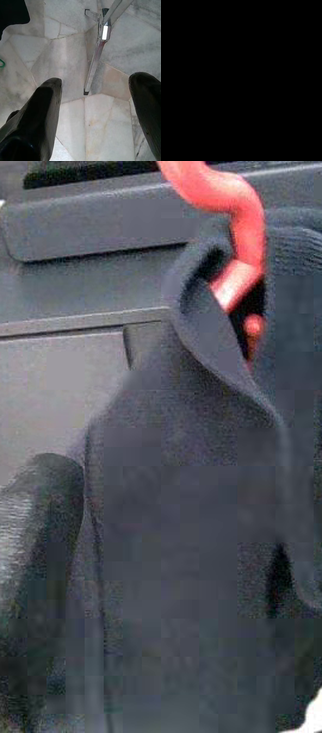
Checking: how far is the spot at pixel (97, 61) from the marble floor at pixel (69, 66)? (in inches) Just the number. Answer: 9.9
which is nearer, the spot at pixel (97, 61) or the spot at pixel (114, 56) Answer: spot at pixel (97, 61)
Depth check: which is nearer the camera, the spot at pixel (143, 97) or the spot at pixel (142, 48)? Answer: spot at pixel (143, 97)
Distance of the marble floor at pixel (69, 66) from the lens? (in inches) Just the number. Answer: 25.9
